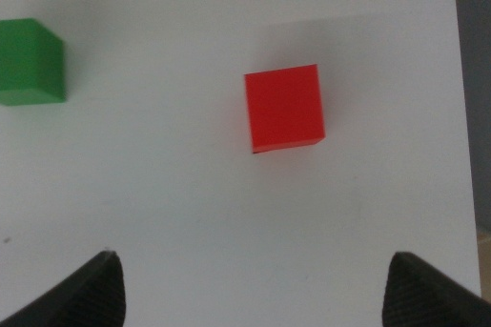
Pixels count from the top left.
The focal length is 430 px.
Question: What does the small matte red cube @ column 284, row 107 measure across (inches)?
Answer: 2.0 in

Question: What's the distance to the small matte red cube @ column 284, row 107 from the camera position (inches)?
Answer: 11.4 in

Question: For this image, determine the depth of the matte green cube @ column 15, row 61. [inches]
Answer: 11.6 in

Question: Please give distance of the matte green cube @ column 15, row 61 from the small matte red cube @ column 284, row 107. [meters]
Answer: 0.185 m

